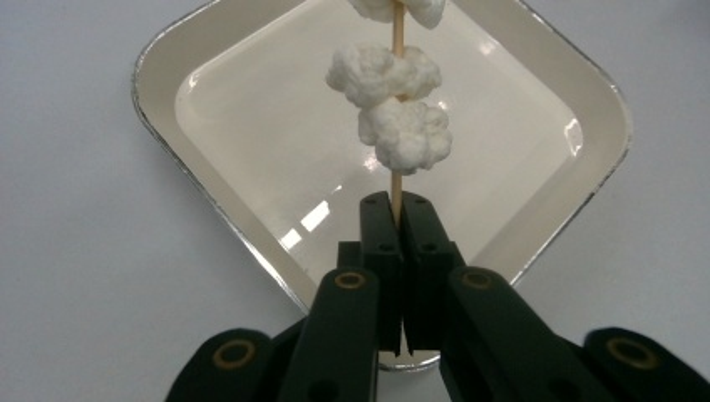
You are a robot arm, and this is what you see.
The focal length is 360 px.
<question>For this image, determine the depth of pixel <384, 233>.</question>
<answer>0.086 m</answer>
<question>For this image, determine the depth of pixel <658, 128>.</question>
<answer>0.167 m</answer>
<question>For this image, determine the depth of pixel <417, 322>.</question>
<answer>0.078 m</answer>
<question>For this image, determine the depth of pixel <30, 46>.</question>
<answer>0.145 m</answer>
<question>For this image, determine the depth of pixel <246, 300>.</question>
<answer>0.125 m</answer>
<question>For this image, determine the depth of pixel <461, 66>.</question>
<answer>0.162 m</answer>
